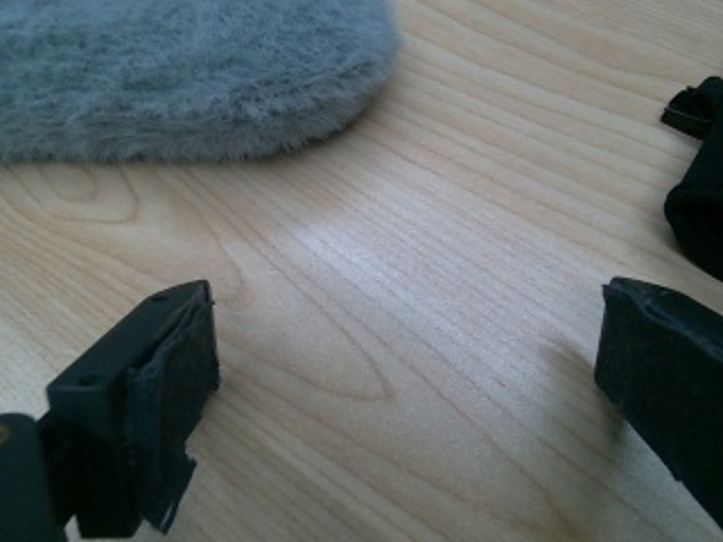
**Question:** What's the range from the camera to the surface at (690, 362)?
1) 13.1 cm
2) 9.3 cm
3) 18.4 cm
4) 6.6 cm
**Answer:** 4

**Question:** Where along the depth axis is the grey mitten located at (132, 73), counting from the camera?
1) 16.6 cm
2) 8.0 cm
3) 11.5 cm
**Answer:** 3

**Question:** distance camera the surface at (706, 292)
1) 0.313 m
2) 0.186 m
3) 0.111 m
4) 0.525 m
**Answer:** 3

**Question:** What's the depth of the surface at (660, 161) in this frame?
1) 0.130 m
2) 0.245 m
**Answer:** 1

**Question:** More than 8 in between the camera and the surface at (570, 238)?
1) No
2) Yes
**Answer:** 1

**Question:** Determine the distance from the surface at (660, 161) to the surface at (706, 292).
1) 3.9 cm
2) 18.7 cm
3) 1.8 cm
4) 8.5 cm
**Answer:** 1

